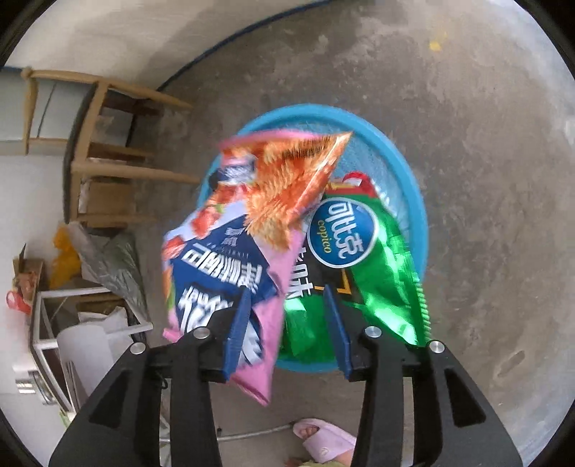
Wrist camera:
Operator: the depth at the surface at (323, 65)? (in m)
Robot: 0.379
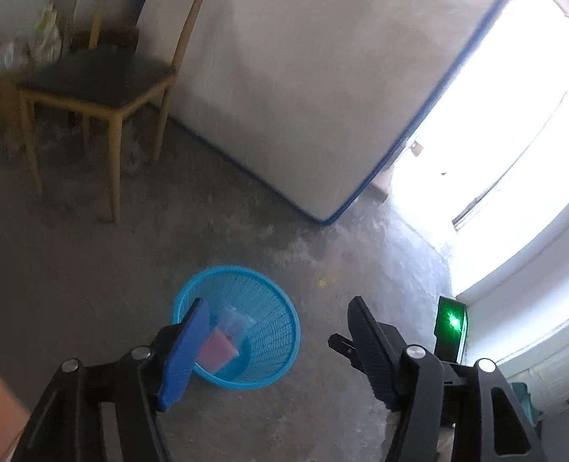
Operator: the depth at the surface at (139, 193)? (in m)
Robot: 0.784
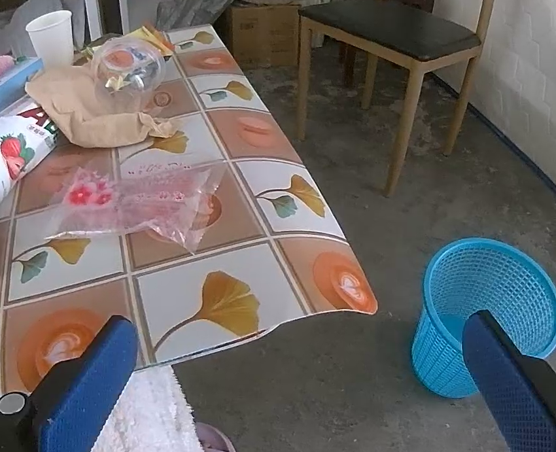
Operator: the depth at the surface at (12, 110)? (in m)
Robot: 0.306
